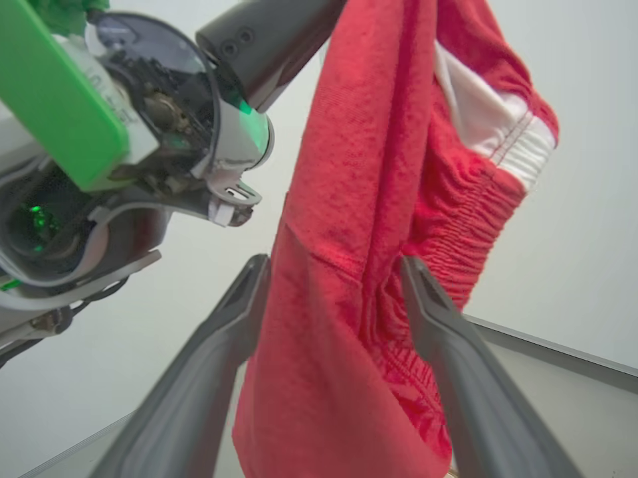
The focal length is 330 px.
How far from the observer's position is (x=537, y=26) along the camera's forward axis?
637 millimetres

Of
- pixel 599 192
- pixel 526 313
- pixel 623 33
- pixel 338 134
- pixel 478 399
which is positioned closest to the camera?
pixel 478 399

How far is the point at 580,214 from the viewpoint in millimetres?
683

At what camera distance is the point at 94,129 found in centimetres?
8.7

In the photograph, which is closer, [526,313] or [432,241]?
[432,241]

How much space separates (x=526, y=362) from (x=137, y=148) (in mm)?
1014

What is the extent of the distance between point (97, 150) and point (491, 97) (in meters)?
0.130

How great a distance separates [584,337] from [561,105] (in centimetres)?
53.4

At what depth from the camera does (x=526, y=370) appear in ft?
2.664

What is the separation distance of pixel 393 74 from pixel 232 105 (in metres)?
0.057

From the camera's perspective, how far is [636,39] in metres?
0.545

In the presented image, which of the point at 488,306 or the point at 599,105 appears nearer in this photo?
the point at 599,105

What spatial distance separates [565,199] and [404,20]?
779 millimetres

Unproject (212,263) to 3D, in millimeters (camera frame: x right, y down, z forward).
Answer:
(-269, 64, 830)

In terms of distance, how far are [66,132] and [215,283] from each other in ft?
2.606

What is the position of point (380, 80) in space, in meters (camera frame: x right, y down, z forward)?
(0.020, -0.051, 0.103)

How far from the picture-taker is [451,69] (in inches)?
4.66

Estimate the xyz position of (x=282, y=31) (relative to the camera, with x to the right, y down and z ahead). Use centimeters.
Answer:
(-1.3, -7.4, 11.4)

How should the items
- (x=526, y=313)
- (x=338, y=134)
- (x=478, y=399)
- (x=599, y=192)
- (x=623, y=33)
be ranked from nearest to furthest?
1. (x=478, y=399)
2. (x=338, y=134)
3. (x=623, y=33)
4. (x=599, y=192)
5. (x=526, y=313)

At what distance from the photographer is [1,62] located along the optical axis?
3.30 inches

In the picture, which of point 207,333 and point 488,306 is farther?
point 488,306

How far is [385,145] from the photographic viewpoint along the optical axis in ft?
0.357

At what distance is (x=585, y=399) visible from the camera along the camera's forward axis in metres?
0.714
